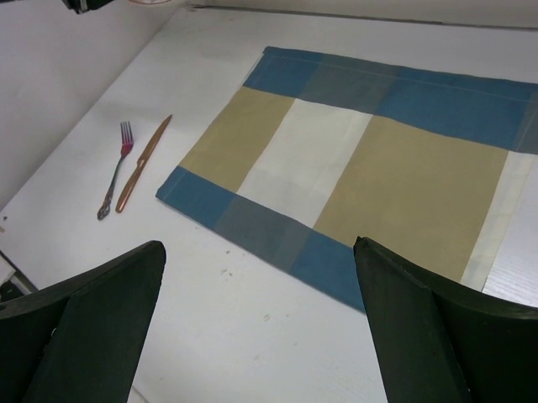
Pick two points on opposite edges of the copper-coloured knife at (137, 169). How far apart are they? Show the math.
Real span ≈ 19.9 cm
Opposite edges: (116, 211), (164, 119)
Span in the image = √((164 - 116)² + (211 - 119)²) = 104 px
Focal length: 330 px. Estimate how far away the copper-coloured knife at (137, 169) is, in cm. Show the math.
Depth = focal length × real span / span in the image = 330 × 19.9 / 104 = 63.1 cm
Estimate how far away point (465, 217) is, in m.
0.38
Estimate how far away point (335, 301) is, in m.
0.39
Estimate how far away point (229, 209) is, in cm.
49.2
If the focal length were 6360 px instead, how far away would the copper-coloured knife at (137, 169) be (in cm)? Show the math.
Depth = focal length × real span / span in the image = 6360 × 19.9 / 104 = 1217.0 cm
